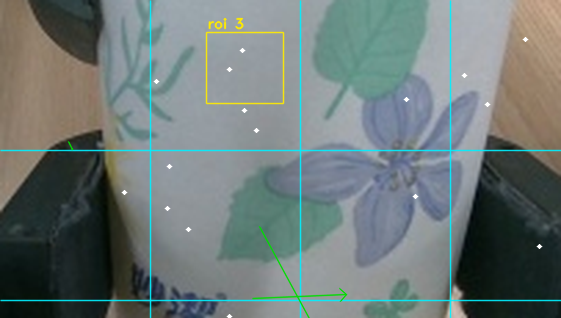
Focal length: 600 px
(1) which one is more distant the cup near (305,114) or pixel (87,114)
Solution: pixel (87,114)
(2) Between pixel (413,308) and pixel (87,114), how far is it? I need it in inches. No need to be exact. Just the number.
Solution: 7
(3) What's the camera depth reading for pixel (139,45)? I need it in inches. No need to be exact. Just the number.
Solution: 3
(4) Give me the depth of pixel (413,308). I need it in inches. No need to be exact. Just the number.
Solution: 3
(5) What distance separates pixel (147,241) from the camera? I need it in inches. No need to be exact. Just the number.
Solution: 3
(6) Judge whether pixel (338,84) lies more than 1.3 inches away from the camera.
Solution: yes
